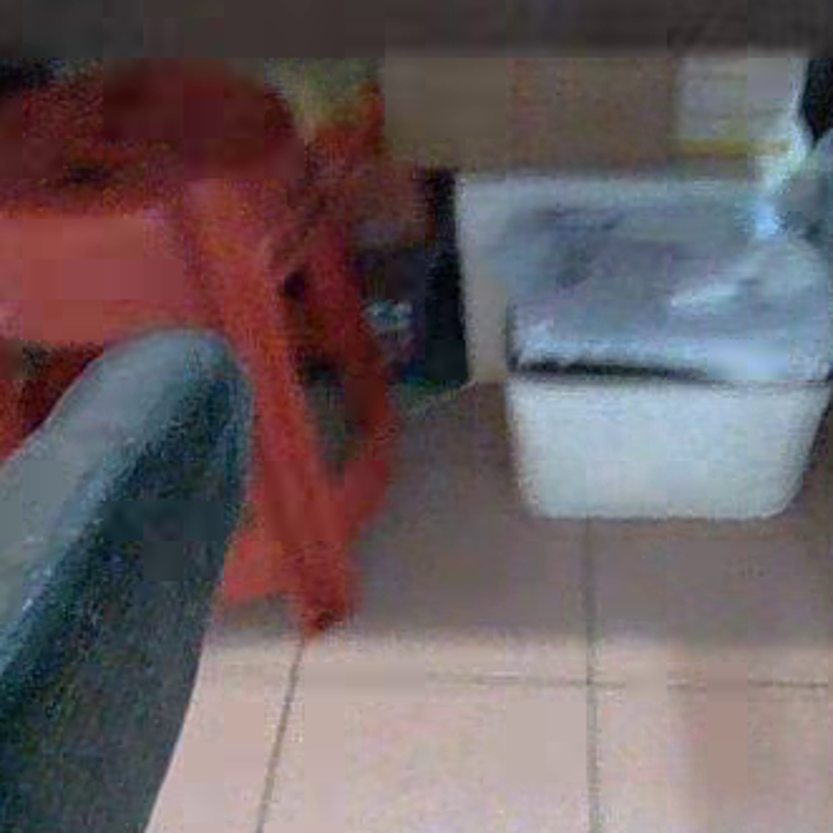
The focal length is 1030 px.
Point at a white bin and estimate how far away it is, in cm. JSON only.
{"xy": [610, 446], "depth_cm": 102.0}
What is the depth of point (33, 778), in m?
0.061
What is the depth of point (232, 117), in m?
0.856
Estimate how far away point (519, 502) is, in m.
1.117
